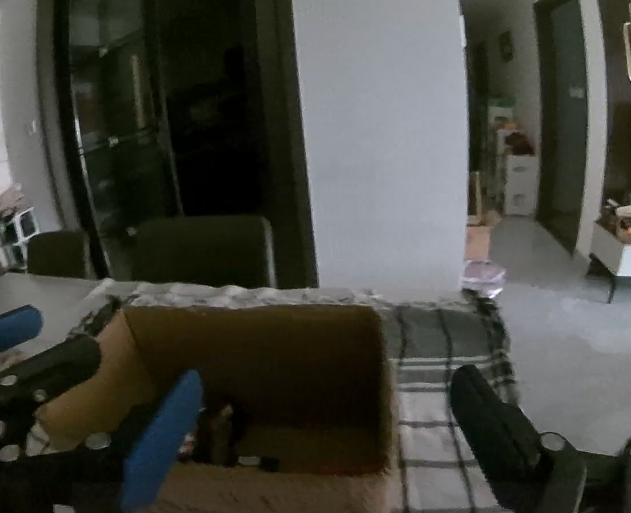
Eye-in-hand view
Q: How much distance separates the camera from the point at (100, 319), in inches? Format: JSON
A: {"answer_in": 22.1}
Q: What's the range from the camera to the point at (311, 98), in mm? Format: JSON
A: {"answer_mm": 1186}
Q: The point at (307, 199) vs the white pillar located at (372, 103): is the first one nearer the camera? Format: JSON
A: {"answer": false}
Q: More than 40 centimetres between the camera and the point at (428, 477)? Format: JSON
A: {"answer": false}
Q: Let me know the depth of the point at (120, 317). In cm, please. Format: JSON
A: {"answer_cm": 28.5}
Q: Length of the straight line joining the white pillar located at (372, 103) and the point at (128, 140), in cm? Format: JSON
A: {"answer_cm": 121.5}
